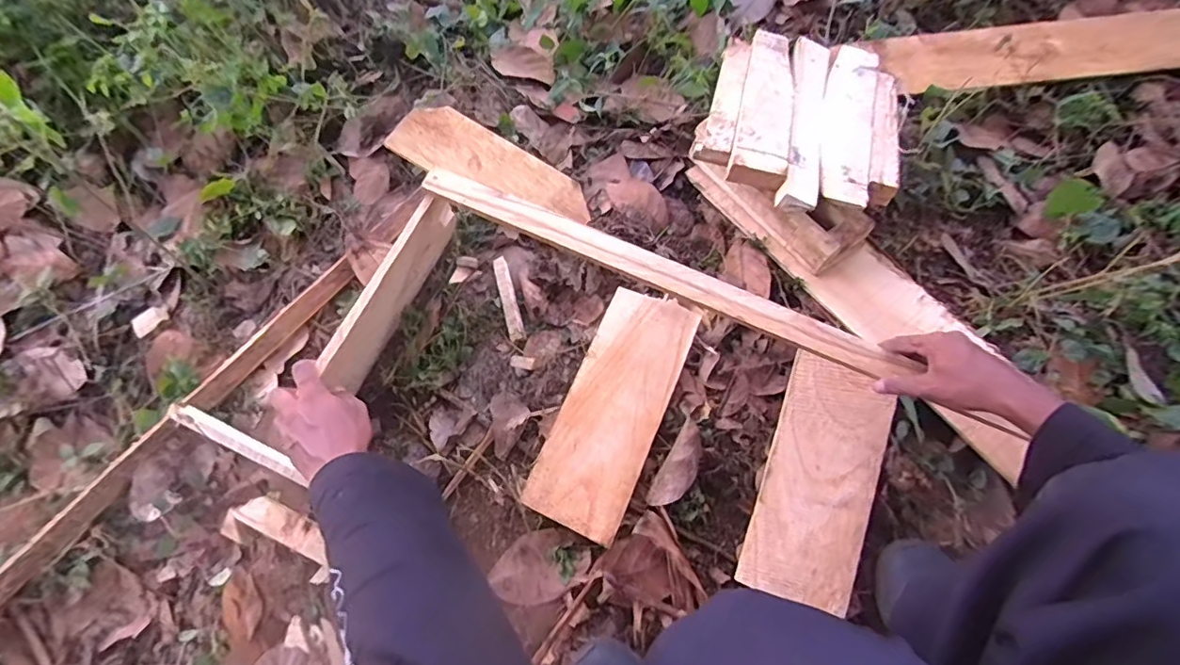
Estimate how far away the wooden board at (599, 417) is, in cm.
66.9
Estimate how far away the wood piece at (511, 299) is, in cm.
71.8
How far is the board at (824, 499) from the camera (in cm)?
61.9
